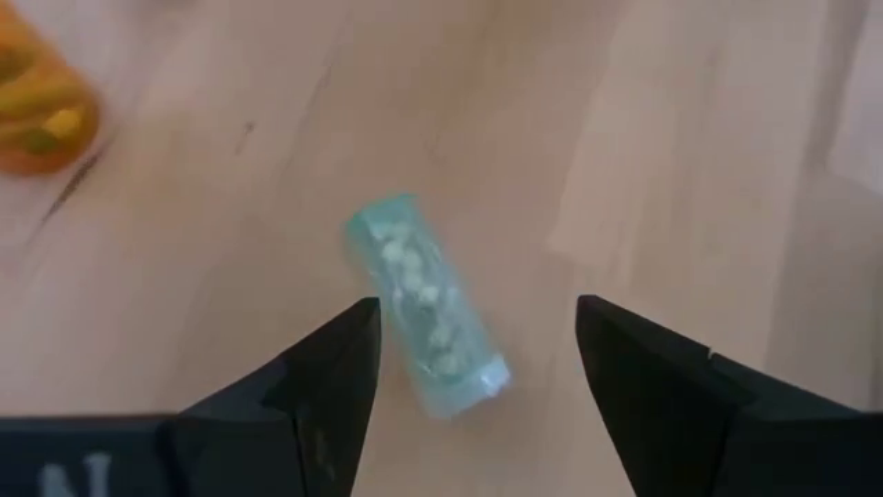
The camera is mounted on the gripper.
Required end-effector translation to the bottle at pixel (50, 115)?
116mm to the left, 47mm up and 28mm forward.

